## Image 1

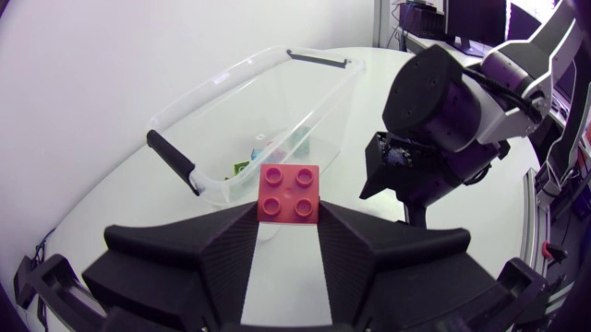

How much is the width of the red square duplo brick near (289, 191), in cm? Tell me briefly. Probably around 3.0 cm.
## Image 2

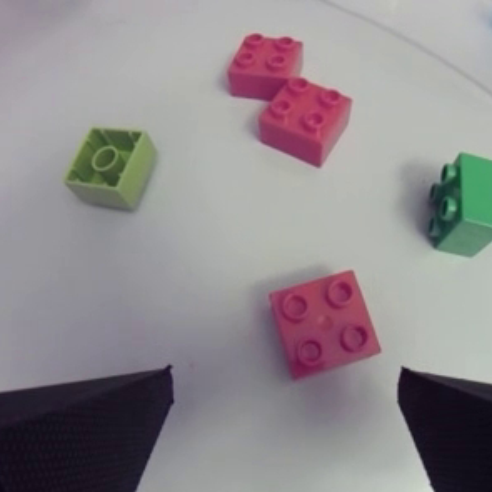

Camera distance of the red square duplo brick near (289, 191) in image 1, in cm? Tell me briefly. Around 10.4 cm.
